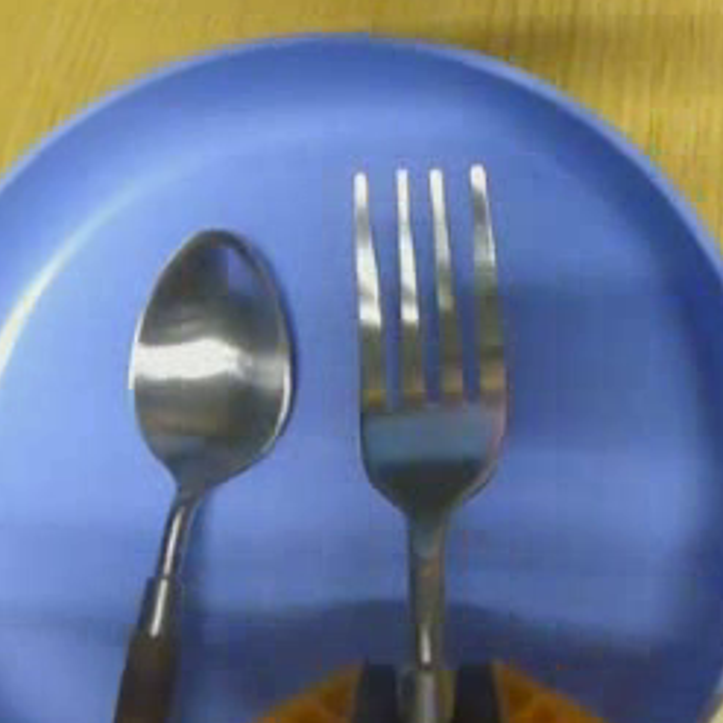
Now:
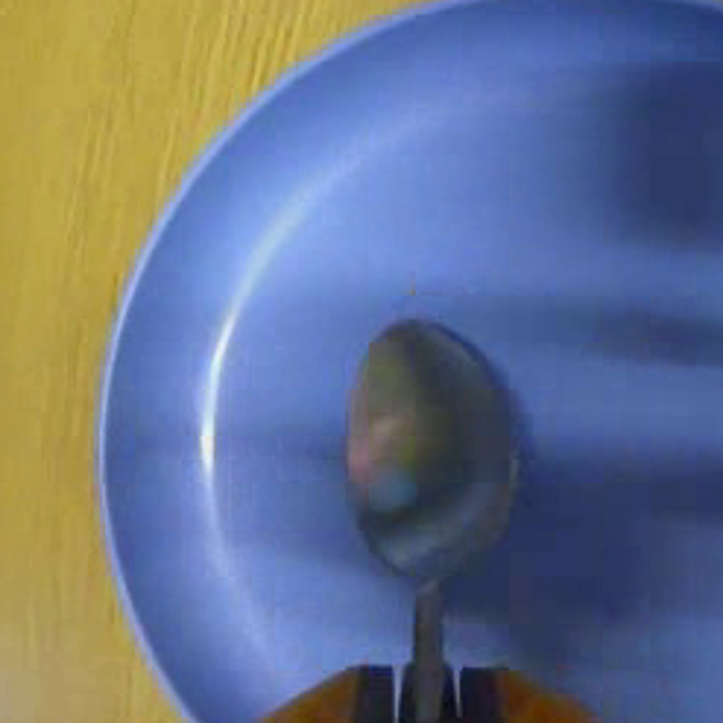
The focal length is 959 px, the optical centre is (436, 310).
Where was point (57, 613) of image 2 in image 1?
out of view
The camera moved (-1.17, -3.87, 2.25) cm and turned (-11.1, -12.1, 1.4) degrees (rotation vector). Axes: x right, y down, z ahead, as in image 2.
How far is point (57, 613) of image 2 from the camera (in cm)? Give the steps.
Same point in image 1: out of view, so can't triangulate
Depth ~ 27.3 cm
